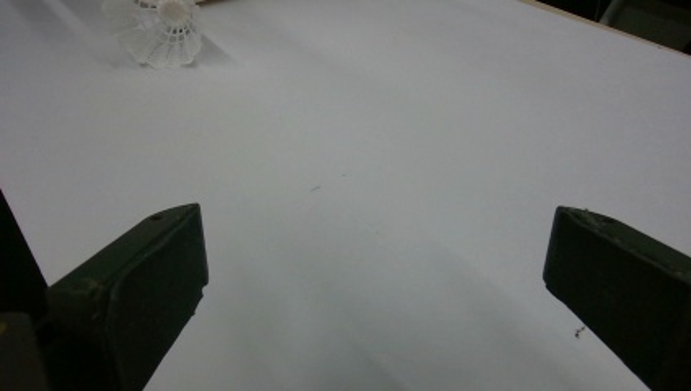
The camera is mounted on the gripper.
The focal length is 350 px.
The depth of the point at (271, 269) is 0.16 meters.
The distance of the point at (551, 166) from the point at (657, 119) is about 0.12 meters.
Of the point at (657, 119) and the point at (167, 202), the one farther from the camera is the point at (657, 119).
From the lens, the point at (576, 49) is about 0.33 meters away.
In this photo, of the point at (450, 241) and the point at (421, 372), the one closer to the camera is the point at (421, 372).
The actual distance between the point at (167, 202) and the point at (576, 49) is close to 0.37 meters.
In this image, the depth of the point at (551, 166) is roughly 0.22 meters.
